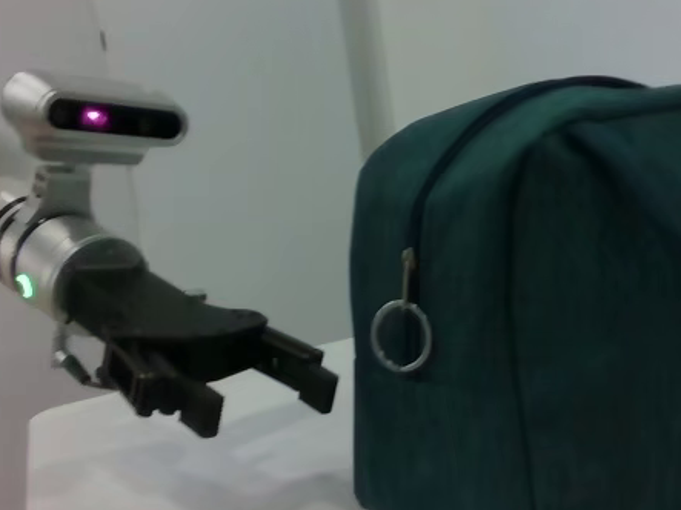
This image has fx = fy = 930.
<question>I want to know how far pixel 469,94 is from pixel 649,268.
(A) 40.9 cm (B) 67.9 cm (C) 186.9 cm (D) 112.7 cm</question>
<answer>B</answer>
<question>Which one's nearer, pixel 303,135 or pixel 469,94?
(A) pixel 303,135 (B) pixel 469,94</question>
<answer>B</answer>
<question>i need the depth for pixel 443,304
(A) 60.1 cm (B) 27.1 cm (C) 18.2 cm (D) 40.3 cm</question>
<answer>D</answer>
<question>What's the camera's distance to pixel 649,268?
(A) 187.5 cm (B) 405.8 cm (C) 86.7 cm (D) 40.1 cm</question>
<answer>D</answer>
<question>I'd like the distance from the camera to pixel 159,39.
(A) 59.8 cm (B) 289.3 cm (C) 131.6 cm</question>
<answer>C</answer>
